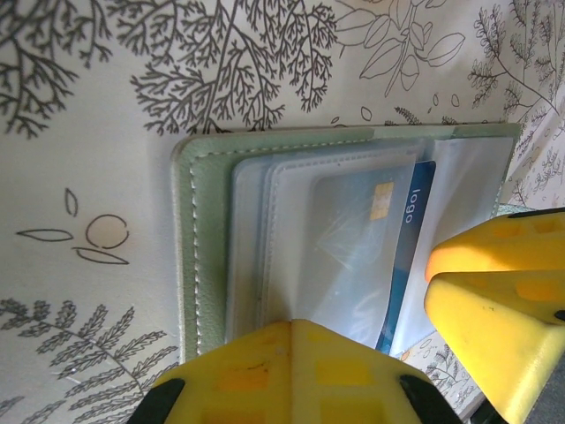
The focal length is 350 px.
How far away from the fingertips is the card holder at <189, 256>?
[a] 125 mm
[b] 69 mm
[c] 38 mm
[c] 38 mm
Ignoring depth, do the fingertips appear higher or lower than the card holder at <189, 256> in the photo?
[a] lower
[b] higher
[a] lower
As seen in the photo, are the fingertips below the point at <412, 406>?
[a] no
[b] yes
[a] no
